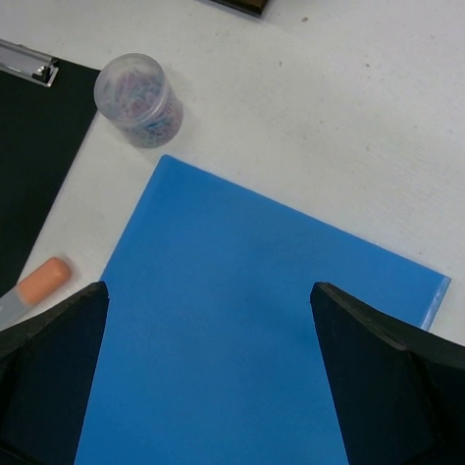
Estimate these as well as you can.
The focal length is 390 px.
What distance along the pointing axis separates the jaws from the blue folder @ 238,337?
5.6 centimeters.
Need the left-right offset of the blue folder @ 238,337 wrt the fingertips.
Right: 2.2 centimeters.
